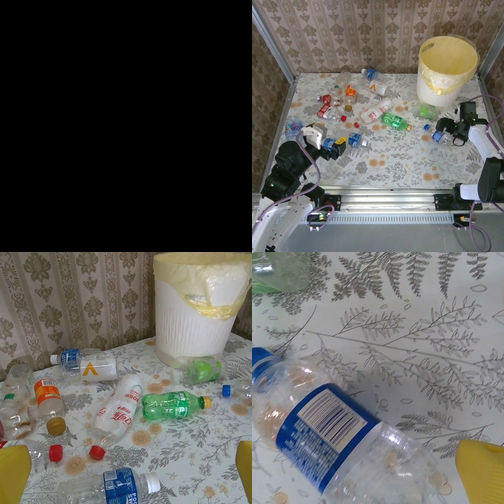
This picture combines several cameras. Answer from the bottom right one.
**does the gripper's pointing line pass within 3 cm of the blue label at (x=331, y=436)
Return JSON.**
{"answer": true}

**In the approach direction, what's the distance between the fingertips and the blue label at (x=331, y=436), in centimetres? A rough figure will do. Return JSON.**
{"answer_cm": 2}

